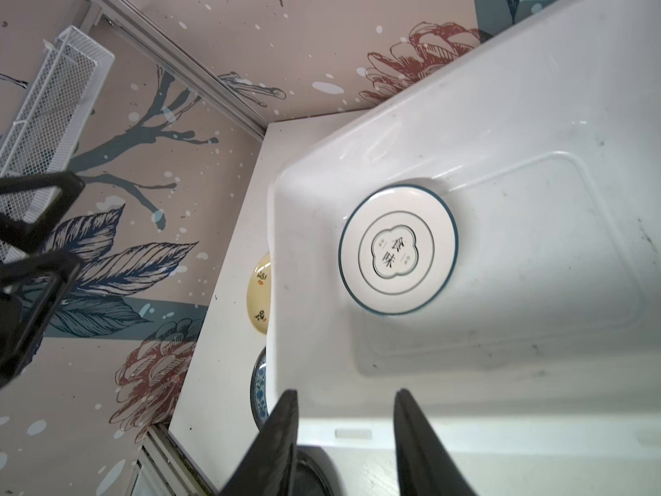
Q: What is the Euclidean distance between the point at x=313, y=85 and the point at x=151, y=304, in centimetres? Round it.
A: around 56 cm
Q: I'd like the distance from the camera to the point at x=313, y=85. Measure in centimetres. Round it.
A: around 55 cm
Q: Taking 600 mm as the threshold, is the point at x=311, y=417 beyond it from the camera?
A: no
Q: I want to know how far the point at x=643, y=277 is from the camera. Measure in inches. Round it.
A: around 10 in
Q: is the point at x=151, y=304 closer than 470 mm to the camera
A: no
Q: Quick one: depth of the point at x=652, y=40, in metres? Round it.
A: around 0.21 m
